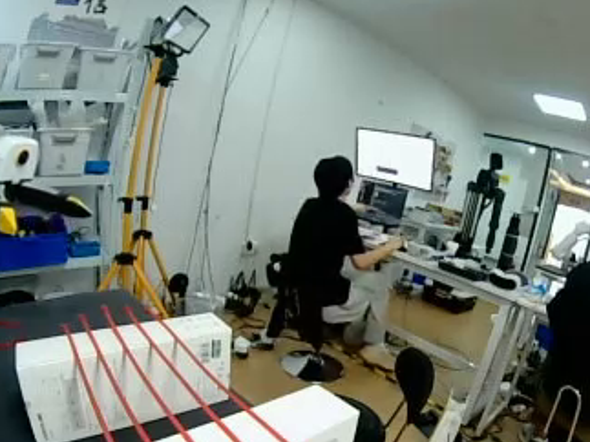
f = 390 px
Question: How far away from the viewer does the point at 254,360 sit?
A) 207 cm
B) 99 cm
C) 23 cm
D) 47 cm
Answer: A) 207 cm

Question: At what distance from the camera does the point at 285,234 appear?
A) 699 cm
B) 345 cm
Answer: B) 345 cm

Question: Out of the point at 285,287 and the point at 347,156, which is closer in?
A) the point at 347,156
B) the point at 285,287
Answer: B) the point at 285,287

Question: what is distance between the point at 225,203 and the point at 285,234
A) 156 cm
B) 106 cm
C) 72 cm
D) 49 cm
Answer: C) 72 cm

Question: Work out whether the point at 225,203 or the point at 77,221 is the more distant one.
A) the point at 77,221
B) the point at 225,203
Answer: B) the point at 225,203

